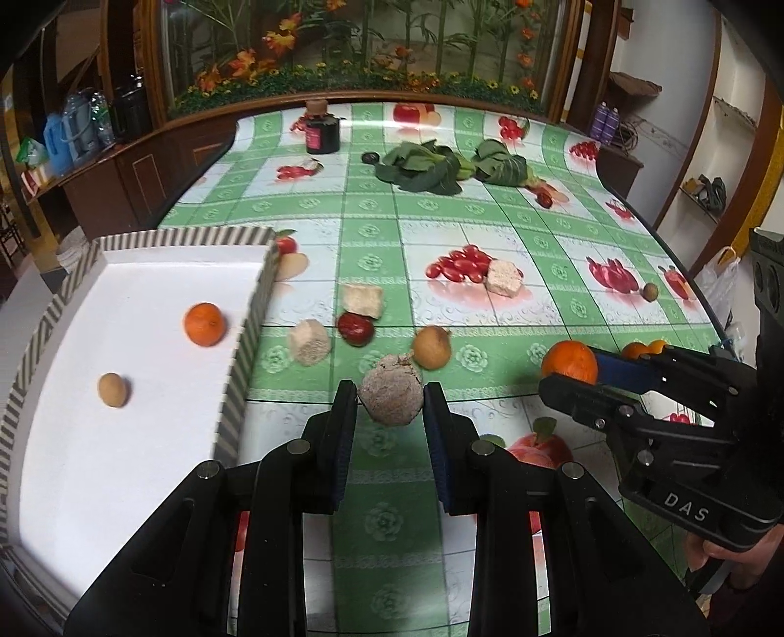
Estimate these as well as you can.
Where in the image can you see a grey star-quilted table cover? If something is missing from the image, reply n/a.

n/a

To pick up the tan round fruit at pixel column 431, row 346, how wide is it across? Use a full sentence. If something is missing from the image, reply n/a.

From the image, the width of the tan round fruit at pixel column 431, row 346 is estimated at 2.6 cm.

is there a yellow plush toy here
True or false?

false

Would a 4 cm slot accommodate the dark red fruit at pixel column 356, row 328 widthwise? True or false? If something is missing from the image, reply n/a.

true

